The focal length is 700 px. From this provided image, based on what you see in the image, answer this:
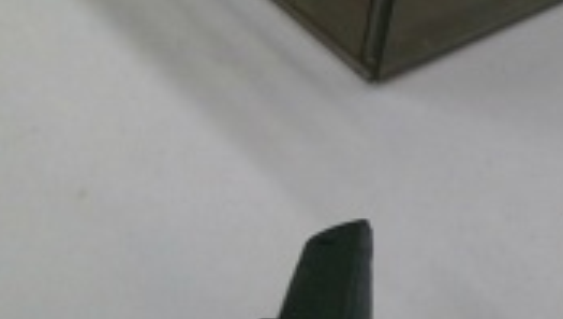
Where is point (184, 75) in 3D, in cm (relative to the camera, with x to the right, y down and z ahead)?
(-2.5, -2.3, 20.4)

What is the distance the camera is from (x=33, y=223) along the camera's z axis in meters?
0.17

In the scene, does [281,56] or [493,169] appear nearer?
[493,169]

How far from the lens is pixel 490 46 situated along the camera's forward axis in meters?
0.23

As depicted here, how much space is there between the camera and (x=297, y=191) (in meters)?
0.18

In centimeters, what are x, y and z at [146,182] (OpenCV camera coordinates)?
(-3.1, 0.6, 17.6)

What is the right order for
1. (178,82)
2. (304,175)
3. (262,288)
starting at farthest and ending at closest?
(178,82) > (304,175) > (262,288)

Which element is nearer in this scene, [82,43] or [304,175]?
[304,175]

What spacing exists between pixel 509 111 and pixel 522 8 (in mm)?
50

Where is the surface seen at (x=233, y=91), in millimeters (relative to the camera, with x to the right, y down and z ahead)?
(-12, -18, 201)

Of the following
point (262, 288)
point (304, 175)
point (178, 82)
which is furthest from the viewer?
point (178, 82)

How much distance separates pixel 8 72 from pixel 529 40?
0.516 feet

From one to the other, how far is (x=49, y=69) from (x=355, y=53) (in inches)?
3.24

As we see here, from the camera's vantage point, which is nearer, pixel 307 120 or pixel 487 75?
pixel 307 120

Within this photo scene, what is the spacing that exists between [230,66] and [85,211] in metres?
0.06

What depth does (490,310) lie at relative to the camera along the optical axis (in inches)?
6.02

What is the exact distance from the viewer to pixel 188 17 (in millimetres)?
224

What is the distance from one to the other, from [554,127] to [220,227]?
4.09 inches

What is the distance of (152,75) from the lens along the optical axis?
20.4 cm

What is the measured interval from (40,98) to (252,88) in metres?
0.05

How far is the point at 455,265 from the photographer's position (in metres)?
0.16

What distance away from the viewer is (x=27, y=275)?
0.16 m

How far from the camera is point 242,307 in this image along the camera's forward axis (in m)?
0.15
